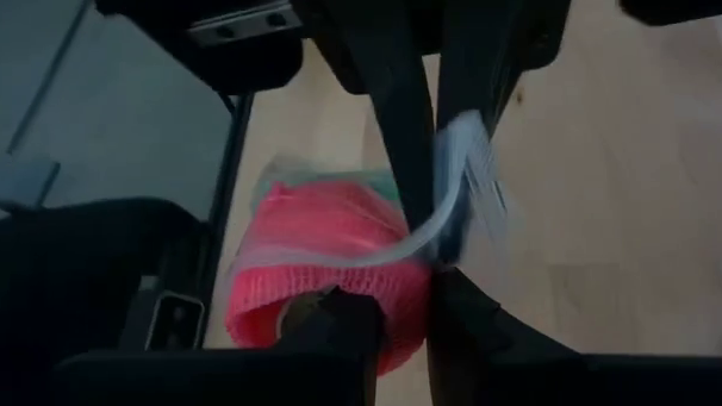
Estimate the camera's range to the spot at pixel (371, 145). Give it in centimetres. 32.3
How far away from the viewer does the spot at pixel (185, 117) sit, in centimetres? 162.8
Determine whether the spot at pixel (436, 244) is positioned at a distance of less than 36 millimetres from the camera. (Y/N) N
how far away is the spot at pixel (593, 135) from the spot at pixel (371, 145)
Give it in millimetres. 164
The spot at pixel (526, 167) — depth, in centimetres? 27.7
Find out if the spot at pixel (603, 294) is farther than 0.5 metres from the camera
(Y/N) N
